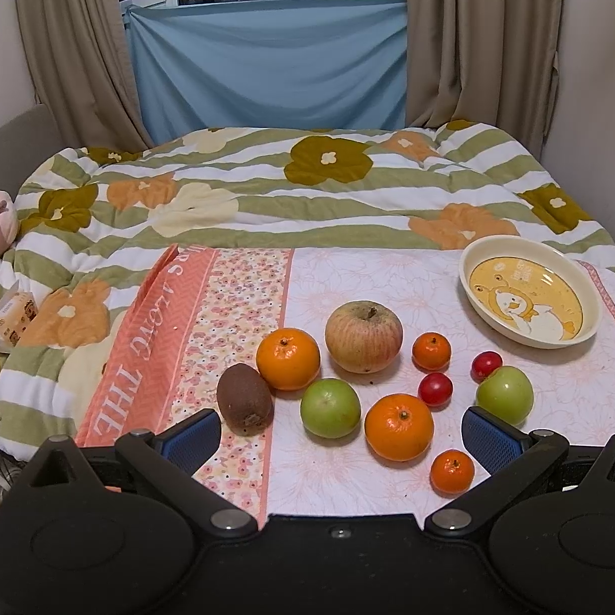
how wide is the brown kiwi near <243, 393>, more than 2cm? Yes.
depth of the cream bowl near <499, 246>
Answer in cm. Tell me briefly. The range from the camera to the cream bowl near <499, 246> is 47.9cm.
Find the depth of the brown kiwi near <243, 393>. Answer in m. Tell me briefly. The distance from the camera to the brown kiwi near <243, 393> is 0.316m.
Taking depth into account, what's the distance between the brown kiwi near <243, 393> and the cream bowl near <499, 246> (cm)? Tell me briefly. Between the brown kiwi near <243, 393> and the cream bowl near <499, 246>, the distance is 38.6cm.
